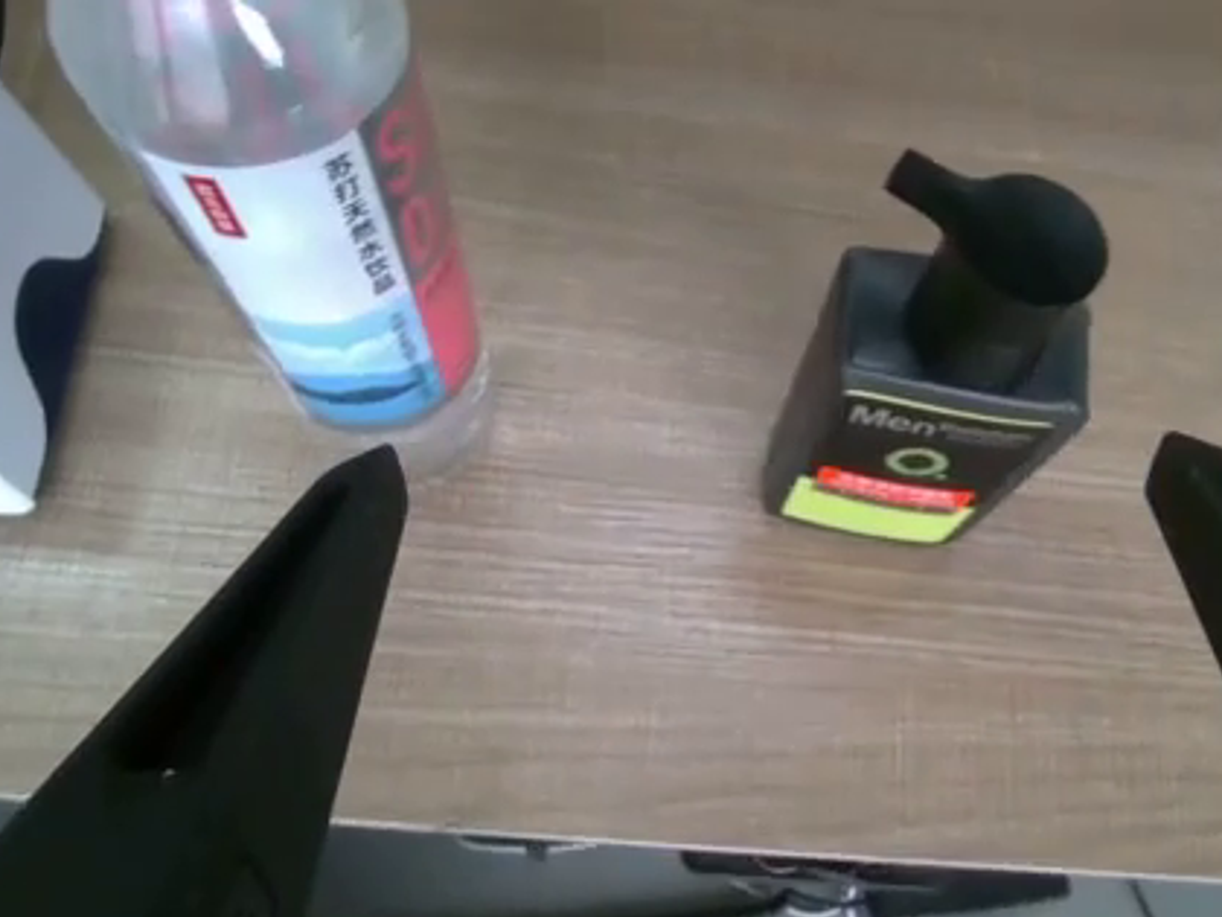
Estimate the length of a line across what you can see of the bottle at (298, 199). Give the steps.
Actual size ≈ 5.2 cm
Edges: (206, 265), (425, 110)
Size in pixels = √((425 - 206)² + (265 - 110)²) = 268 px
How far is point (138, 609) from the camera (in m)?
0.28
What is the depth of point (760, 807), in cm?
27.5
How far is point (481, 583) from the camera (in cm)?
28.9
